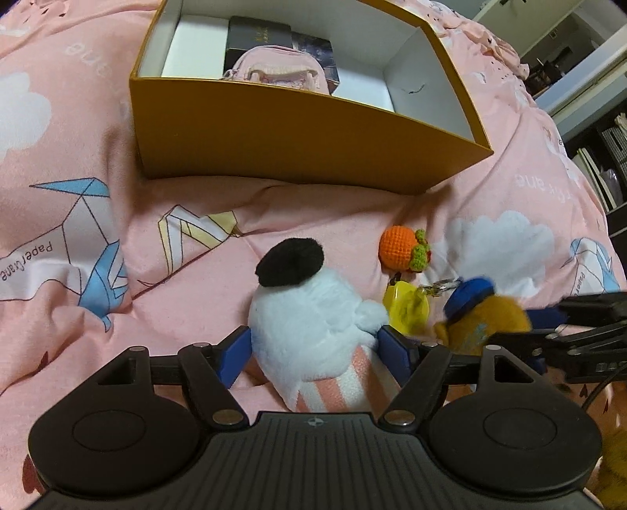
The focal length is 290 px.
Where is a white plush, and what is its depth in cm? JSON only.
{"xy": [308, 328], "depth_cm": 13.2}
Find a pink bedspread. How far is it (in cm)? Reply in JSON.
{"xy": [521, 218], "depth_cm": 25.2}
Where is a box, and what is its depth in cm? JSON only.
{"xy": [399, 126], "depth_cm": 18.6}
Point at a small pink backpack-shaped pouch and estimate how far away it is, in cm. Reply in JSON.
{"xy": [279, 66], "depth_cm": 21.2}
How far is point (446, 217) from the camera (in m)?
0.282
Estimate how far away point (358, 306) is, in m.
0.144
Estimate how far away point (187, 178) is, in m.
0.209
